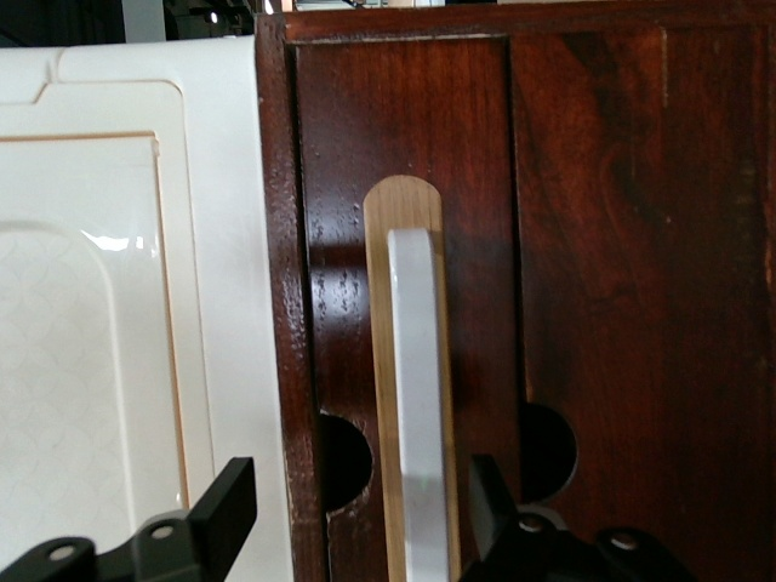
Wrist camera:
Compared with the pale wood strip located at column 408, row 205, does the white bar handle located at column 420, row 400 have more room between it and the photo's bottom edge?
no
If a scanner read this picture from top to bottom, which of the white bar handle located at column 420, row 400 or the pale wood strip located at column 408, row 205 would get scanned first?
the pale wood strip
